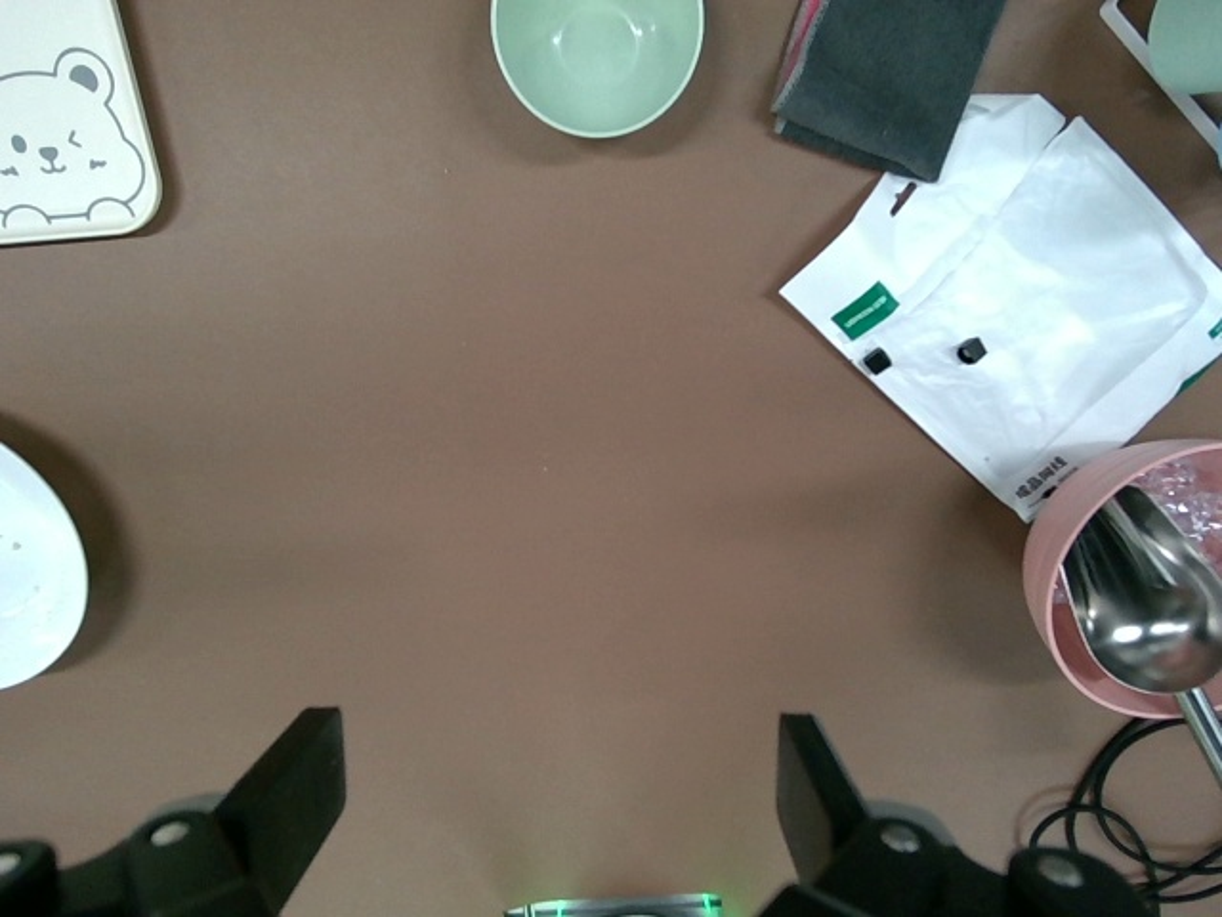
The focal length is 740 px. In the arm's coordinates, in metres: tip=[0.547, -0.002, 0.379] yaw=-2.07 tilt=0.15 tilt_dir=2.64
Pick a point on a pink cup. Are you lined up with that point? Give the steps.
Pink cup: at (1093, 486)
Spot straight below the gripper: (594, 406)
Error right in the image ≈ 0.323 m
Error up in the image ≈ -0.041 m
Image right, in the arm's axes = (cos(yaw), sin(yaw)) = (cos(-2.07), sin(-2.07)) = (-0.479, -0.878)
Image up, in the arm's axes = (-sin(yaw), cos(yaw)) = (0.878, -0.479)
Move = error right × image right + error up × image up = 0.323 × (-0.479, -0.878) + (-0.041) × (0.878, -0.479) = (-0.191, -0.264) m
New position = tip + move = (0.547, -0.002) + (-0.191, -0.264) = (0.356, -0.266) m
Length of the move = √((-0.191)² + (-0.264)²) = 0.326 m
Lined up (within 0.02 m)? 0.326 ≥ 0.02, so no
